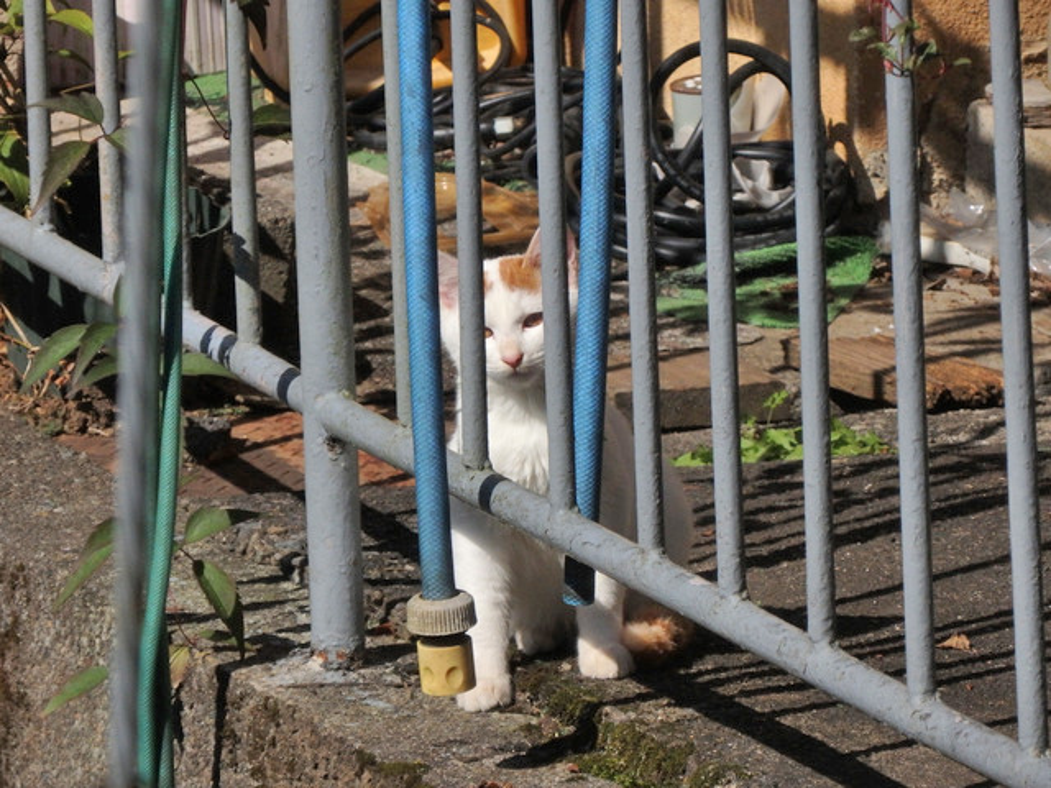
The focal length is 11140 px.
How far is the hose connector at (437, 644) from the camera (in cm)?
655.8
